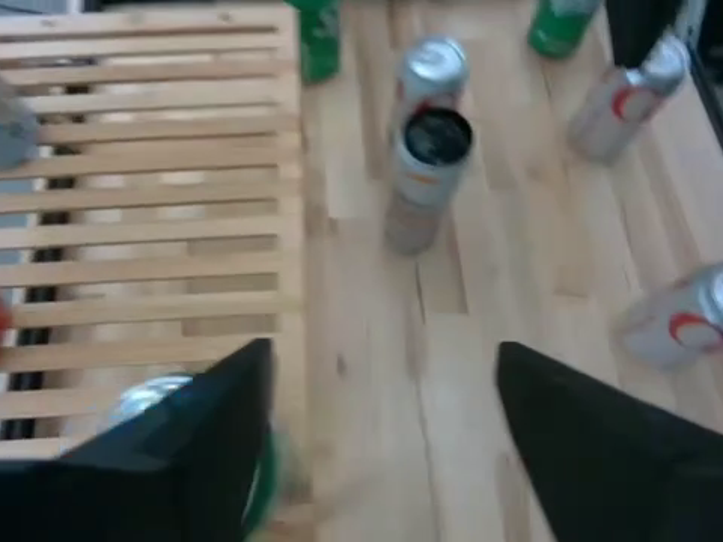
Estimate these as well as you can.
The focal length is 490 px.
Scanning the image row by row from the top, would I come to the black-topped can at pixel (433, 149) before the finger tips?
yes
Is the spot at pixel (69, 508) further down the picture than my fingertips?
yes
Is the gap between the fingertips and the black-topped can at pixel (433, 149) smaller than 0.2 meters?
no
